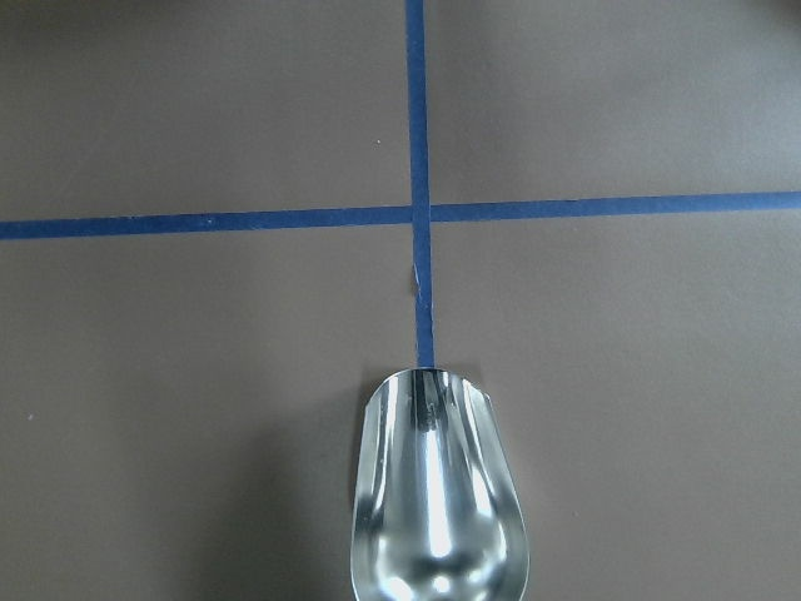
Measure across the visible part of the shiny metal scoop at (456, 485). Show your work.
Real size ≈ 8.8 cm
Endpoints: (357, 485), (512, 485)
Apparent size = 512 − 357 = 155 px
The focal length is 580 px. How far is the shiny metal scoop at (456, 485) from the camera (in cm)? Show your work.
Depth = focal length × real size ÷ apparent size = 580 × 8.8 ÷ 155 = 32.9 cm
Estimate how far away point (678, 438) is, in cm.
35.6
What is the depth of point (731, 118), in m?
0.34
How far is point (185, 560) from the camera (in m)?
0.34
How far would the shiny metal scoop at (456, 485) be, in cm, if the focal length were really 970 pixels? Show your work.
Depth = focal length × real size ÷ apparent size = 970 × 8.8 ÷ 155 = 55.1 cm
